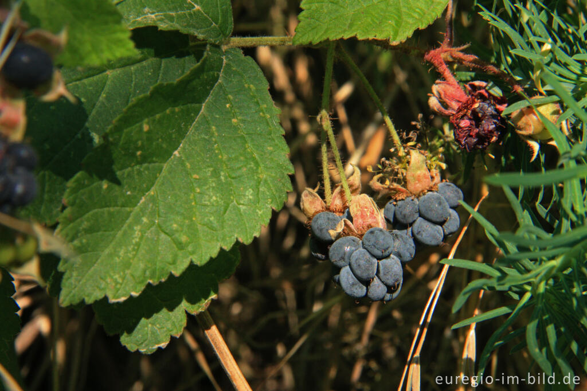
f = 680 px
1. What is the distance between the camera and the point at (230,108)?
129 mm
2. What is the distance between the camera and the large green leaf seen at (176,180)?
121 mm
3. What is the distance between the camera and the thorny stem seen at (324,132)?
135 mm
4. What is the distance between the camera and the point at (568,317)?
111 mm
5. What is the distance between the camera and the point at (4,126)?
92 mm
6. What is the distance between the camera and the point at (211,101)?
128 mm
